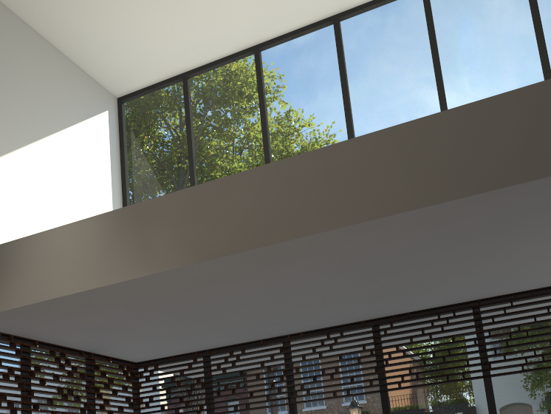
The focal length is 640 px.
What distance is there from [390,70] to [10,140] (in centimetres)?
355

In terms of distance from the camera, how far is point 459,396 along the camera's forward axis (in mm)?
5177

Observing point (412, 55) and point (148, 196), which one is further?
point (148, 196)

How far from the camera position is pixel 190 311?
15.9 feet

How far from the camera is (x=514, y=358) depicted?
5.05 m

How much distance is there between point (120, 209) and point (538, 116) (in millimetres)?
2505

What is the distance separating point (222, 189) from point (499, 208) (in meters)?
1.59

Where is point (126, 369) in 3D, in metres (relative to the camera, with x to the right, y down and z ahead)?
(-1.53, 1.63, 6.32)

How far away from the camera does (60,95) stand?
674cm

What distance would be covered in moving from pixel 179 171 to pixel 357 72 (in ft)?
6.86

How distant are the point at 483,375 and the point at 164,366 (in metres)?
3.13

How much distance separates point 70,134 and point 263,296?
3.16m

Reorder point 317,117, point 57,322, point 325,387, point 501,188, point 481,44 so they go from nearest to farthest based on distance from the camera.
1. point 501,188
2. point 57,322
3. point 325,387
4. point 481,44
5. point 317,117

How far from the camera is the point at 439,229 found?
3750 millimetres

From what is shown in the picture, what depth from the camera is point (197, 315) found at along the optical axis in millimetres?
4947

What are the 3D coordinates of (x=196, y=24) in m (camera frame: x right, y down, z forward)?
(-0.78, -1.75, 6.84)

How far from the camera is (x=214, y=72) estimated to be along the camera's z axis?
24.1 ft

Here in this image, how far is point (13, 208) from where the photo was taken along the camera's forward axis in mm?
5589

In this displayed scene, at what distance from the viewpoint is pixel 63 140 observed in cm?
657

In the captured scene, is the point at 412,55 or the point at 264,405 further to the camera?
the point at 412,55

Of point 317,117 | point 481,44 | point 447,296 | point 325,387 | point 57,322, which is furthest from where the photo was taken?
point 317,117

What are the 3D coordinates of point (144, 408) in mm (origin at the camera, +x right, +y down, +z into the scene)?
(-1338, 2017, 6200)

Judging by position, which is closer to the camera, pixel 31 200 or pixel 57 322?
pixel 57 322
